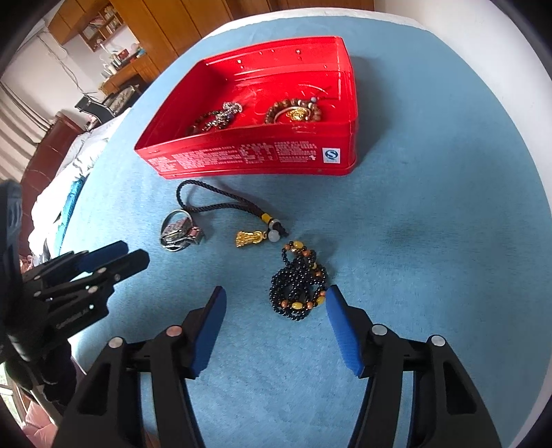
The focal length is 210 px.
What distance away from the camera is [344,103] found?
0.23 m

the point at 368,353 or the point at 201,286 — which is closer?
the point at 368,353

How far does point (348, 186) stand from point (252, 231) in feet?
0.33

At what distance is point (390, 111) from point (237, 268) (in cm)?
26.2

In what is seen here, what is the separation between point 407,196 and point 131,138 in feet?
1.64

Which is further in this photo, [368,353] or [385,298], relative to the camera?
[385,298]

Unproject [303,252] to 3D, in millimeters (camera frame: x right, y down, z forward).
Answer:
(21, 13, 166)

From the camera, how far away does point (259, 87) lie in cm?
28.2

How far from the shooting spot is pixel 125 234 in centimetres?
24.1

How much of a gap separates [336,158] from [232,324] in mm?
170

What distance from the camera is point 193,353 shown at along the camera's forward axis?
62mm

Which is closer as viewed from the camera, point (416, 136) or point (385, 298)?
point (385, 298)

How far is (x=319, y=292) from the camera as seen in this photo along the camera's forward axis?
0.16 meters

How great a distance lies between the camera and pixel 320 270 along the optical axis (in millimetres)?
164

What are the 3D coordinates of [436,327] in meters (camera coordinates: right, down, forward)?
(0.132, 0.076, 0.125)

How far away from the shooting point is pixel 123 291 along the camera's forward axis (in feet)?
0.69

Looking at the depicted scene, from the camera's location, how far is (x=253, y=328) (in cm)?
16.3

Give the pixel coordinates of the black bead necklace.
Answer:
[298,281]
